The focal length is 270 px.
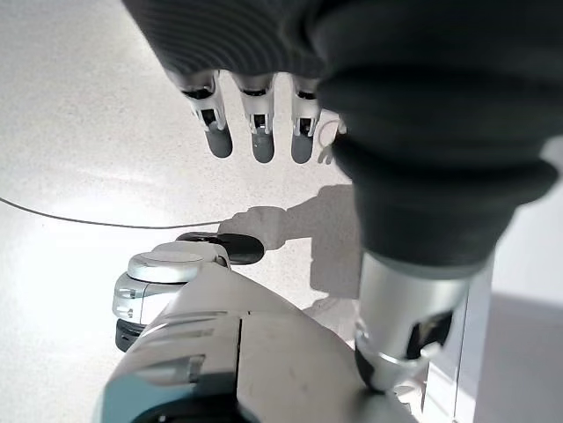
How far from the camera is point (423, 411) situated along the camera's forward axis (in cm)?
63.0

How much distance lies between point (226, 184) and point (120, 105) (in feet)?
0.948

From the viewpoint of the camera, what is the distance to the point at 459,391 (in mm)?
557

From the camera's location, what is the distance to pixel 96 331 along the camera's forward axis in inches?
23.72

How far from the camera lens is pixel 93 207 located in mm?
604

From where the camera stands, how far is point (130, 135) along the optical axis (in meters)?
0.618

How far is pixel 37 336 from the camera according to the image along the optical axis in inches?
22.92

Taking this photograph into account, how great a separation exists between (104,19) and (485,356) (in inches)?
42.34

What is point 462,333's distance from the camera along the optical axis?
1.874ft

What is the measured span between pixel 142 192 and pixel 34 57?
0.353m

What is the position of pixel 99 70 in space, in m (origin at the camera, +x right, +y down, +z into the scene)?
(-0.398, -0.364, 0.615)

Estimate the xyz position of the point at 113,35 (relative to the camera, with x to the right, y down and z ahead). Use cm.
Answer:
(-37.4, -45.0, 62.4)

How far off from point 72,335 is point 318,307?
1.880ft

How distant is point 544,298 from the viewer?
1.419 feet

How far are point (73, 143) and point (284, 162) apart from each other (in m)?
0.477

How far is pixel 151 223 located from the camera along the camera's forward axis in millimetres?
630

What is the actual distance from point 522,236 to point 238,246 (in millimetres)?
561

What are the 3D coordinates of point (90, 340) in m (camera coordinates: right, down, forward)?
(-0.411, 0.239, 0.600)
